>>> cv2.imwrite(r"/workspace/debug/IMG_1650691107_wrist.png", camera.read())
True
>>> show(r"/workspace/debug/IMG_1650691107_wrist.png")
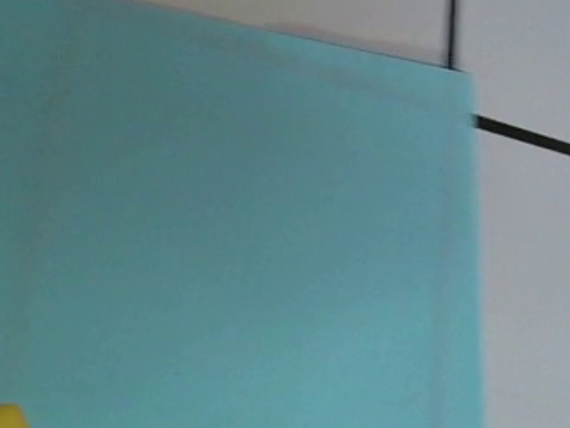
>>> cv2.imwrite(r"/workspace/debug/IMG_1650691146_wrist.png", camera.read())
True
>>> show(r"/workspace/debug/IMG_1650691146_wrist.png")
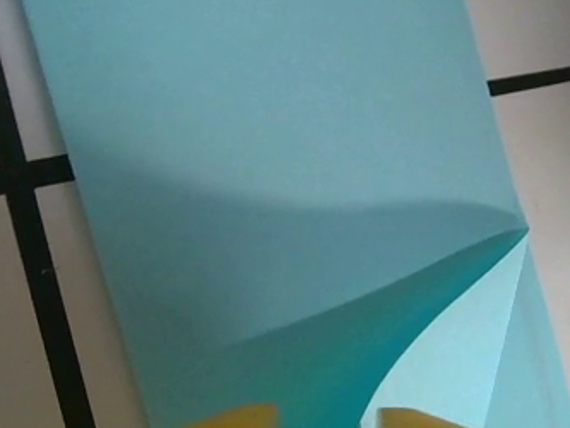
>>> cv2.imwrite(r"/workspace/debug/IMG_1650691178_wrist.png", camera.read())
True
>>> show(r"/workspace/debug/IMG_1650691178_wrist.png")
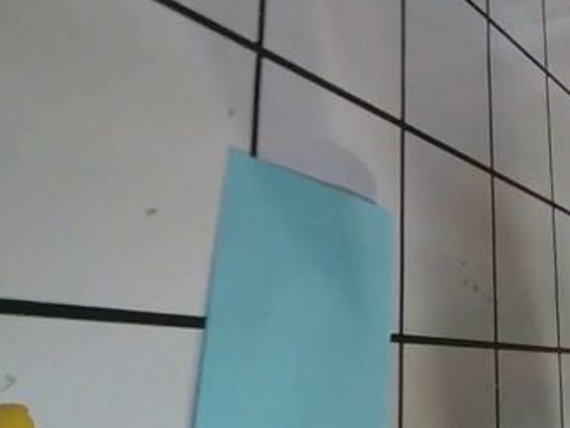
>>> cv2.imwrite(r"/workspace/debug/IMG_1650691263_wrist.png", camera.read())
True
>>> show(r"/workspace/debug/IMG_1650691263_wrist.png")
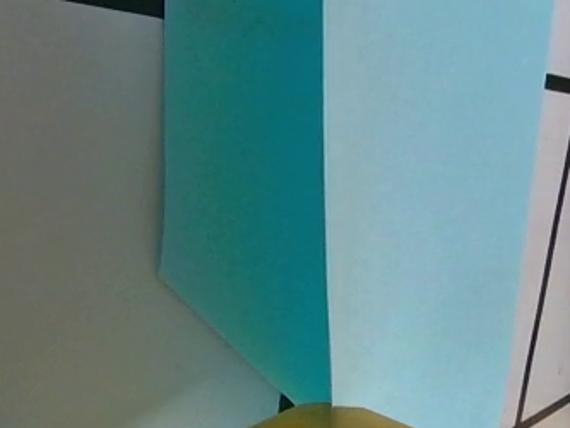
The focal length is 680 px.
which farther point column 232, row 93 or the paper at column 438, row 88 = The paper at column 438, row 88
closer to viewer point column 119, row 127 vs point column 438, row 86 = Point column 119, row 127
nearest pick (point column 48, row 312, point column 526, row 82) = Point column 48, row 312
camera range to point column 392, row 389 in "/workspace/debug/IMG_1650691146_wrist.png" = 12.6 cm
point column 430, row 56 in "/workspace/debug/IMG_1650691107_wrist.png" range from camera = 18.2 cm
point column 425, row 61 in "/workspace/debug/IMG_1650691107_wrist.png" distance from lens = 18.2 cm
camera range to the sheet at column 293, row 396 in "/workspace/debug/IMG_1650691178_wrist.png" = 24.4 cm
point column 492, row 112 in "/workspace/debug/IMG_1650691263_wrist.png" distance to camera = 14.4 cm
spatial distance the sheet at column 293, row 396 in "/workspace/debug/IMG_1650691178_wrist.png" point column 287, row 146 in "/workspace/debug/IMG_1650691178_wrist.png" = 9.1 cm
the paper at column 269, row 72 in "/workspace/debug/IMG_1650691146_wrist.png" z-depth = 12.0 cm
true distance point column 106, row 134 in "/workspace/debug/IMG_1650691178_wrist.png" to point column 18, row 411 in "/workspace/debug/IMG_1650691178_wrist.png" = 11.6 cm
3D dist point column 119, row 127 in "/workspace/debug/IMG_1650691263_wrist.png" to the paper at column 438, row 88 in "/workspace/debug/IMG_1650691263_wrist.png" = 6.7 cm
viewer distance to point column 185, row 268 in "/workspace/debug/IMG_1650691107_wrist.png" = 14.5 cm
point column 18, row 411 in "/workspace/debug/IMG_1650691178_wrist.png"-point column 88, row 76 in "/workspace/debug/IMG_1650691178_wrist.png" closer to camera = Point column 18, row 411 in "/workspace/debug/IMG_1650691178_wrist.png"
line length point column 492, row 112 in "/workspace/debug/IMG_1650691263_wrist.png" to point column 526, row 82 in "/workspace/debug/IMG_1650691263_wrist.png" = 1.5 cm
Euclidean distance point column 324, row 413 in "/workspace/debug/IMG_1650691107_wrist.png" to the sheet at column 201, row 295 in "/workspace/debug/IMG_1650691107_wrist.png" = 4.0 cm
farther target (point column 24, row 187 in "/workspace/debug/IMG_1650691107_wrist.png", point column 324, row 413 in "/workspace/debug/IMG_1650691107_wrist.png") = Point column 324, row 413 in "/workspace/debug/IMG_1650691107_wrist.png"
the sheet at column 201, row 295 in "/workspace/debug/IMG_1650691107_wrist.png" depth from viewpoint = 14.5 cm
